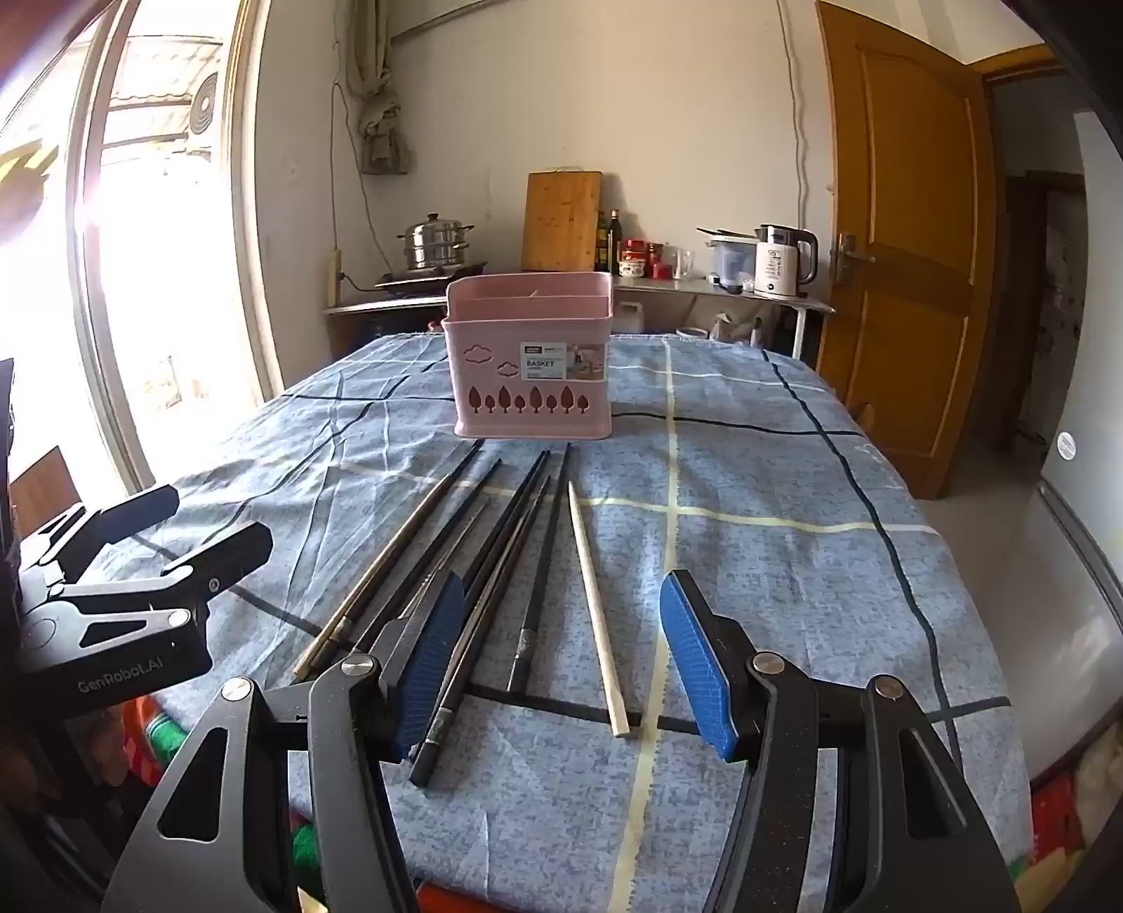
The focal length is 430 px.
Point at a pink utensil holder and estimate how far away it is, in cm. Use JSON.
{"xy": [528, 337], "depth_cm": 34.7}
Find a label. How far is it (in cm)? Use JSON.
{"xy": [570, 362], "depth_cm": 35.8}
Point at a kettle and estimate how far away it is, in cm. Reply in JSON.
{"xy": [781, 245], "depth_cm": 104.9}
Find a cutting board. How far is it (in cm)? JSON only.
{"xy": [563, 201], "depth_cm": 148.1}
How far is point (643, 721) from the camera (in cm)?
16.0
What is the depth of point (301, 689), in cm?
6.8
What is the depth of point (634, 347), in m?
0.627
